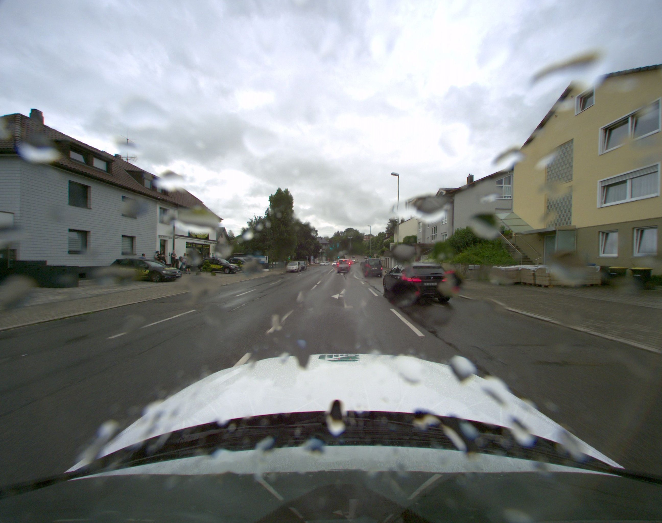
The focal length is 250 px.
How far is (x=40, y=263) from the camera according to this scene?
12.6 metres

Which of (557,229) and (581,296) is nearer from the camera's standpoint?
(581,296)

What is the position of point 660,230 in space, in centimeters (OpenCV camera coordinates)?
(1401, -124, 1067)

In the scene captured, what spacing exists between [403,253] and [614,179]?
30671mm

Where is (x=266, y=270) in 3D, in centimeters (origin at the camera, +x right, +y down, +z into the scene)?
(-988, 152, 3542)

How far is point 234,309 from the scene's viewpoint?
8061mm

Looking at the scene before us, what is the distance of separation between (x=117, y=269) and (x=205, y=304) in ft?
37.1

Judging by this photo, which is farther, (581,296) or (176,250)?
(176,250)

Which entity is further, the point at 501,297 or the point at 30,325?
the point at 501,297

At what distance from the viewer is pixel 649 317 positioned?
6003mm

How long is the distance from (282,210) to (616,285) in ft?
150

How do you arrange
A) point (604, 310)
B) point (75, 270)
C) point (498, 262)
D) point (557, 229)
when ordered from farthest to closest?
point (498, 262)
point (557, 229)
point (75, 270)
point (604, 310)

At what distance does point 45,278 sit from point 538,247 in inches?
1135

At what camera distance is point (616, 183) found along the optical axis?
1279 cm

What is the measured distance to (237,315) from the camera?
7.09 meters

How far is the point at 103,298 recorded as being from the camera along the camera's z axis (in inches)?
389

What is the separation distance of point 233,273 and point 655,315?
27.9 metres

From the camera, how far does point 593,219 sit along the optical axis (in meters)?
13.5

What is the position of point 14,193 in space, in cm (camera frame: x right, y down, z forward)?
(-1609, -329, 1241)

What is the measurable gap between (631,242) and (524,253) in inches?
260

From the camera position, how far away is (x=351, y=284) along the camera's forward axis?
53.0 feet

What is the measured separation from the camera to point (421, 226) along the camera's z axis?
41736 millimetres

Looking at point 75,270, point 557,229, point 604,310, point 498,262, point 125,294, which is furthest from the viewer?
point 498,262
